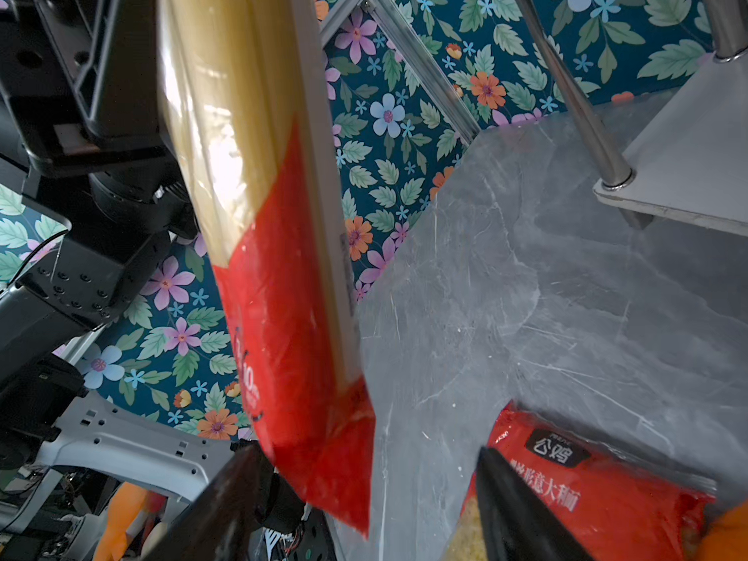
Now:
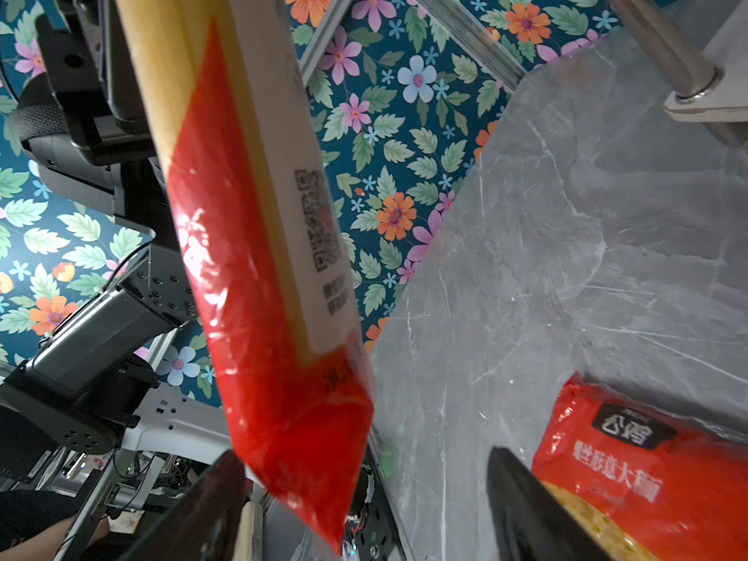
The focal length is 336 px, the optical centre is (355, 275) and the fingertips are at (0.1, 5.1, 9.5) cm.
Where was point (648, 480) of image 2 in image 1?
[569, 493]
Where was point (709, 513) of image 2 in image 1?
[613, 518]
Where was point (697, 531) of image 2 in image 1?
[604, 533]
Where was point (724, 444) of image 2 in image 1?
[623, 464]
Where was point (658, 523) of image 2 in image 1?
[575, 527]
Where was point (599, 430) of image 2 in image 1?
[531, 451]
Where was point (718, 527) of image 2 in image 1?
[619, 529]
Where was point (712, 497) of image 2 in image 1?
[615, 506]
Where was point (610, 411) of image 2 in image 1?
[540, 435]
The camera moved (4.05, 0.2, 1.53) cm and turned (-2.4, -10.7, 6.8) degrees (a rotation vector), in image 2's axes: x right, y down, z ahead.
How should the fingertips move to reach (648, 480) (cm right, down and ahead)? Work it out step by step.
Same point in image 1: (569, 493)
Lens distortion: small
Corrected for the turn = (569, 493) rotated by (2.4, 10.7, -6.8) degrees = (691, 473)
Shift in x = 691 - 648 = 43 px
Pixels from centre = 691 - 355 = 336 px
Depth = (focal length * move right - pixels from centre * move ahead) / shift = (336 * 4.05 - 336 * 1.53) / 43 = (1360.8 - 514.08) / 43 = 846.72 / 43 = 19.7 cm
Right of the camera ≈ 17.2 cm
Down from the camera ≈ 11.3 cm
Offset = (right, down, depth) - fingertips = (17.2, 11.3, 19.7) - (0.1, 5.1, 9.5) = (17.1, 6.2, 10.2) cm
Would the fingertips close on that exact spot? no
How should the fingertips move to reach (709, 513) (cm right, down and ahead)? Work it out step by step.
Same point in image 1: (613, 518)
Lens distortion: small
Corrected for the turn = (613, 518) rotated by (2.4, 10.7, -6.8) degrees = (754, 501)
Shift in x = 754 - 709 = 45 px
Pixels from centre = 754 - 355 = 399 px
Depth = (focal length * move right - pixels from centre * move ahead) / shift = (336 * 4.05 - 399 * 1.53) / 45 = (1360.8 - 610.47) / 45 = 750.33 / 45 = 16.7 cm
Right of the camera ≈ 17.6 cm
Down from the camera ≈ 11.1 cm
Offset = (right, down, depth) - fingertips = (17.6, 11.1, 16.7) - (0.1, 5.1, 9.5) = (17.5, 6.0, 7.2) cm
Would the fingertips close on that exact spot? no
